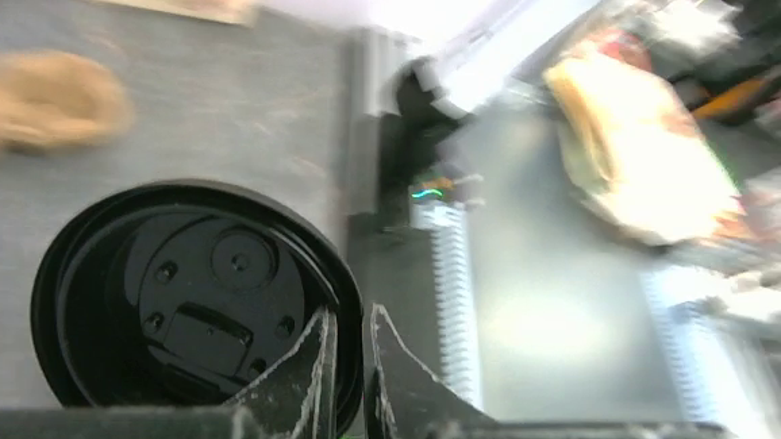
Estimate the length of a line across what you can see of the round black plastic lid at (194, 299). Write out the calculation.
Physical span ≈ 8.3 cm
Endpoints: (36, 283), (361, 317)
Span in the image = √((361 − 36)² + (317 − 283)²) = 327 px
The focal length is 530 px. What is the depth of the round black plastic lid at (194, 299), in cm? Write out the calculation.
Distance from the camera = focal length × physical span ÷ span in the image = 530 × 8.3 ÷ 327 = 13.5 cm
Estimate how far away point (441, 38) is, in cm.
86.3
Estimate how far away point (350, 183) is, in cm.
64.7
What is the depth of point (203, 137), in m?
0.589
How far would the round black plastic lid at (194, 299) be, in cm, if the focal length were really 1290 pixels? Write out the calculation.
Distance from the camera = focal length × physical span ÷ span in the image = 1290 × 8.3 ÷ 327 = 32.7 cm
